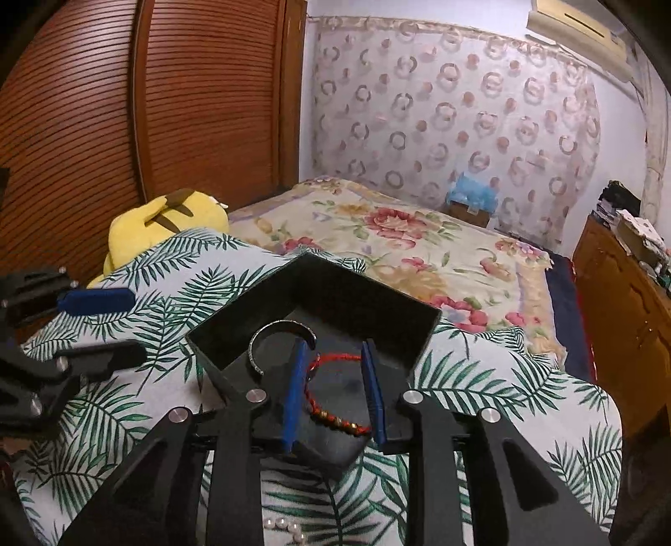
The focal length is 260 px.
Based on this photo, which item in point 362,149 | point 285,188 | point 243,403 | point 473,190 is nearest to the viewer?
point 243,403

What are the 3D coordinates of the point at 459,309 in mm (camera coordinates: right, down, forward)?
(343, 71, 653)

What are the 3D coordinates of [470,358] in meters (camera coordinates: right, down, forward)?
(0.121, 0.067, 0.201)

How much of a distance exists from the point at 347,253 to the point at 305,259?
0.638 m

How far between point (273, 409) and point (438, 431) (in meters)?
0.051

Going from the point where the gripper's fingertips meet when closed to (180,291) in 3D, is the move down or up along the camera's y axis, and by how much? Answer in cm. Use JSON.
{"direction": "up", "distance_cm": 2.8}

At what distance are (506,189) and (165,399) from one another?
81.84 inches

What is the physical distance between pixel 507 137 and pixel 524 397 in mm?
1907

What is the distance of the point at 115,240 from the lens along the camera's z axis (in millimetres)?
432

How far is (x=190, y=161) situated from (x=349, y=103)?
1483mm

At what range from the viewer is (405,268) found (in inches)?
31.51

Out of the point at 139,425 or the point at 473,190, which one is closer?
the point at 139,425

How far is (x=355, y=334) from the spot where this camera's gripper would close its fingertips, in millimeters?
96

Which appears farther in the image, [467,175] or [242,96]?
[467,175]

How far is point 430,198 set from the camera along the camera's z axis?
1.839 metres

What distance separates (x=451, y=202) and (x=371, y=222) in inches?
35.51

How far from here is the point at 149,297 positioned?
251 mm

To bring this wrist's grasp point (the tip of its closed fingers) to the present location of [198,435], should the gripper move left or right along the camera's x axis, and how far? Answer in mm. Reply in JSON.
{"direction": "left", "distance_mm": 43}

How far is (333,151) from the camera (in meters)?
2.001

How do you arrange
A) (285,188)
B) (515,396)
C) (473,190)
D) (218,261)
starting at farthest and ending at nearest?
1. (473,190)
2. (285,188)
3. (218,261)
4. (515,396)

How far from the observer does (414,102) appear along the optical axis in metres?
1.478

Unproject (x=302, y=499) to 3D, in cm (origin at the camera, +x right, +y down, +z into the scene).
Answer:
(-2.0, 13.3, 11.8)

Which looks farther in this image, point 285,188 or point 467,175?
point 467,175

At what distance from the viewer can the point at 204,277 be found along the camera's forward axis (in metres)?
0.283

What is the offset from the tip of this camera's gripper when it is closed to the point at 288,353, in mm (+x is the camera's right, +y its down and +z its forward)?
(-39, 21, 77)

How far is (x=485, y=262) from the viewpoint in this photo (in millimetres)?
885

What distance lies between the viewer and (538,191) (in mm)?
1341
